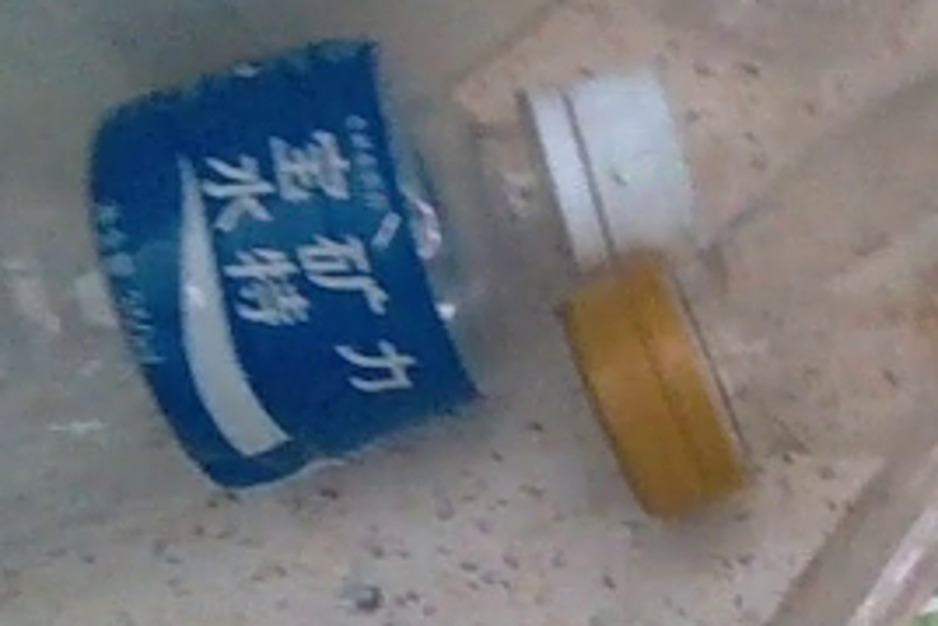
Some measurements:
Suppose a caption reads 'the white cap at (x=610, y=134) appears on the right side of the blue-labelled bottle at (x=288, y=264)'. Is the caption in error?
no
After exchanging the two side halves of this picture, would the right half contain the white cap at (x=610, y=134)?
no
